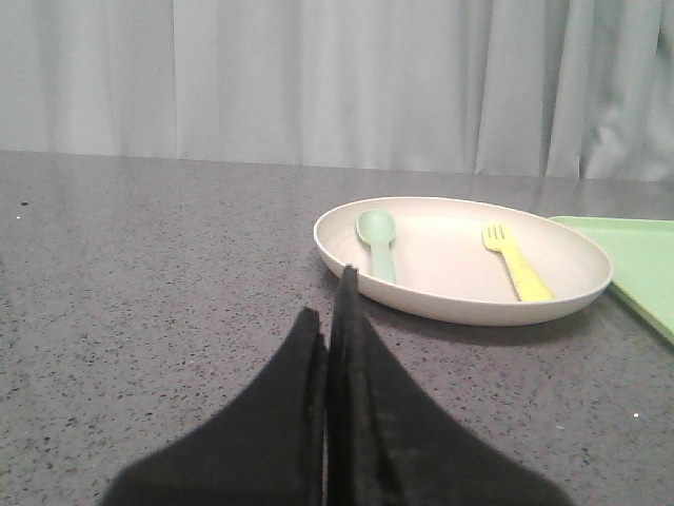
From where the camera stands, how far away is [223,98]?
736mm

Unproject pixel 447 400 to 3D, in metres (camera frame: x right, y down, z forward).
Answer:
(0.056, 0.087, 0.266)

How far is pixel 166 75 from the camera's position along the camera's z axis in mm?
722

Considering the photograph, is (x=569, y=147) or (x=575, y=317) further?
(x=569, y=147)

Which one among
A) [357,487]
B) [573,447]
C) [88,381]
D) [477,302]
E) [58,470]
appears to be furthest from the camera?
[477,302]

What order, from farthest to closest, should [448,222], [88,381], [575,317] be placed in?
1. [448,222]
2. [575,317]
3. [88,381]

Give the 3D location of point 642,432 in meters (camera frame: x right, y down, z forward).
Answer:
(0.147, 0.098, 0.251)

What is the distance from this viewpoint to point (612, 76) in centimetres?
75.6

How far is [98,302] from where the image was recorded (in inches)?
13.56

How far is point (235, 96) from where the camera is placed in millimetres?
736

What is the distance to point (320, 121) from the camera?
29.76 inches

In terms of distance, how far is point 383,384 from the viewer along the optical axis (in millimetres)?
86

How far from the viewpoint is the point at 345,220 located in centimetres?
46.3

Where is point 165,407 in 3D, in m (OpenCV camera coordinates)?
(-0.083, 0.085, 0.250)

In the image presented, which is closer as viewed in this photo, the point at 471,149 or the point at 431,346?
the point at 431,346

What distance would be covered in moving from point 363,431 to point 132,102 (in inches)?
29.52

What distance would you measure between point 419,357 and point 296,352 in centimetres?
21.5

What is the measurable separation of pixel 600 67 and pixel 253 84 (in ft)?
1.646

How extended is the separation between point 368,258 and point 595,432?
0.706ft

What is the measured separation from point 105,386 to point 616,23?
0.784 metres

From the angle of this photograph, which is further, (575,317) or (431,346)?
(575,317)

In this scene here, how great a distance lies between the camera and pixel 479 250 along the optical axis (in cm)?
45.8

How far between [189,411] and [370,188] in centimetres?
45.7
